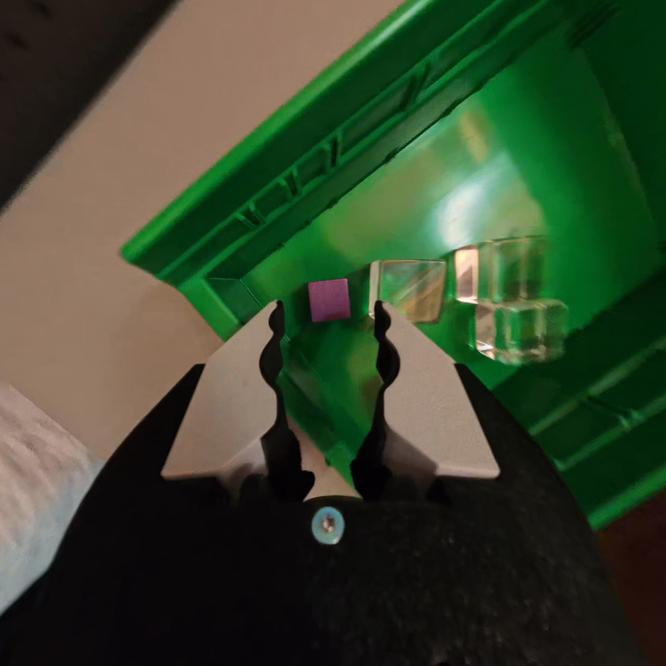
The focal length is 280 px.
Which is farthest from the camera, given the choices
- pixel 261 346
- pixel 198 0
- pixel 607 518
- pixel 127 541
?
pixel 198 0

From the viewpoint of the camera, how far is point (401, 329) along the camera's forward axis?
0.362ft

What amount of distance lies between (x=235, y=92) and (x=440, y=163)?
0.456 ft

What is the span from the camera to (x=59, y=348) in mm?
202

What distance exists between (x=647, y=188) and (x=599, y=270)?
0.059 meters

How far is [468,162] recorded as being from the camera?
18.8 cm

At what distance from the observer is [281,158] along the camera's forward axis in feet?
0.350

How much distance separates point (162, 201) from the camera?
0.612 ft

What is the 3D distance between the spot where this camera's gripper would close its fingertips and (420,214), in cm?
9.9

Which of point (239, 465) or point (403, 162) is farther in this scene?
point (403, 162)

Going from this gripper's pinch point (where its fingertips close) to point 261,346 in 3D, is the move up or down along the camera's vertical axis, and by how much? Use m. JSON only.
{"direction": "down", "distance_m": 0.020}

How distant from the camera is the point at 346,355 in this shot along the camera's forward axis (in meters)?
0.210

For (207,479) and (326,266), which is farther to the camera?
(326,266)

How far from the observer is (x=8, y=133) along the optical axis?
16.0 centimetres

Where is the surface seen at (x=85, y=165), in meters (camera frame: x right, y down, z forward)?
(-0.160, -0.108, 0.180)

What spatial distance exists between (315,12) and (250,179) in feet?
0.499

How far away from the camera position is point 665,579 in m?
0.165

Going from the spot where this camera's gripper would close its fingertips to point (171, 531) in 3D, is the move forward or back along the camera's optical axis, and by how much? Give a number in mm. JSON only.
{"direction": "back", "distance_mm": 102}

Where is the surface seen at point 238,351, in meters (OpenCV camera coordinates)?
(-0.033, 0.007, 0.098)

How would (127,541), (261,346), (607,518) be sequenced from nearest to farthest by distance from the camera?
(127,541)
(261,346)
(607,518)

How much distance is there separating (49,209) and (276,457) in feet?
0.770

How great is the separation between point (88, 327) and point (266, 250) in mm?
142

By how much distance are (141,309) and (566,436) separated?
28.2 centimetres

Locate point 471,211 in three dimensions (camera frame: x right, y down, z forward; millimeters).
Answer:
(96, -84, 194)

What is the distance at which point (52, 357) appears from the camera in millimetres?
203

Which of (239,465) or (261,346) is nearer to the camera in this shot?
(239,465)

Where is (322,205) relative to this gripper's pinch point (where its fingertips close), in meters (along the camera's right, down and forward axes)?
(-0.006, -0.066, 0.027)
